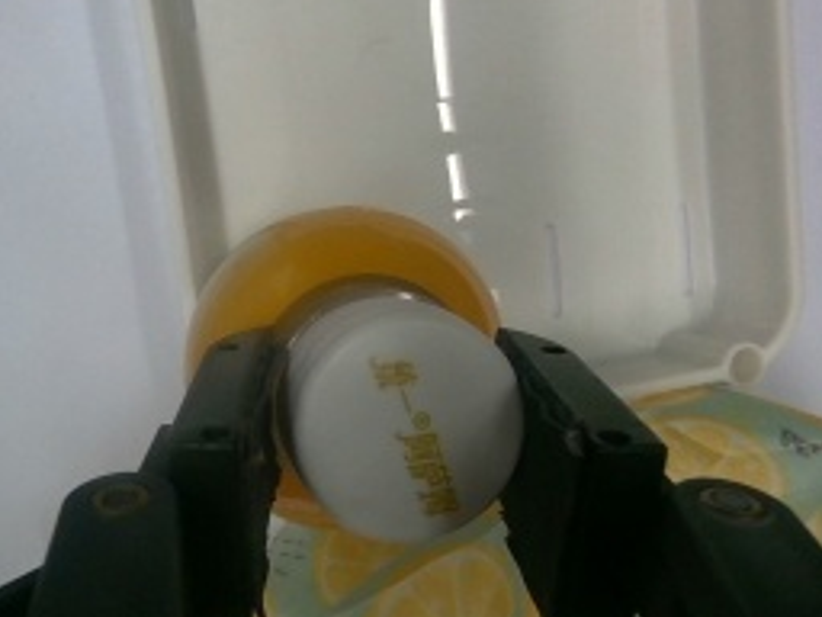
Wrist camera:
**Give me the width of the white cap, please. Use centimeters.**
My estimate is 3.0 cm.

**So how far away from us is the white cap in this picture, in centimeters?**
That's 8.9 cm.

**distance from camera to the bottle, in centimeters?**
About 8.9 cm.

